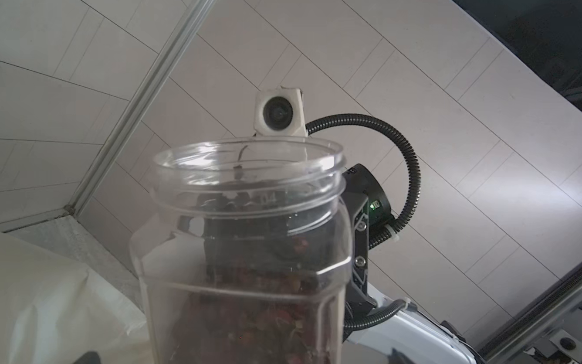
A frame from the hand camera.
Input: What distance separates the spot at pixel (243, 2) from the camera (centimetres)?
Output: 69.8 centimetres
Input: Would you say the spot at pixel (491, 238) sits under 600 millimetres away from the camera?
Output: no
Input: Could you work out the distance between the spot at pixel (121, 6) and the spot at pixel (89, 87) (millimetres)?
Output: 161 millimetres
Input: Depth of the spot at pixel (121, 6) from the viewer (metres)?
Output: 0.487 metres
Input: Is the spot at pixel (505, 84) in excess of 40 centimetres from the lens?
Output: yes
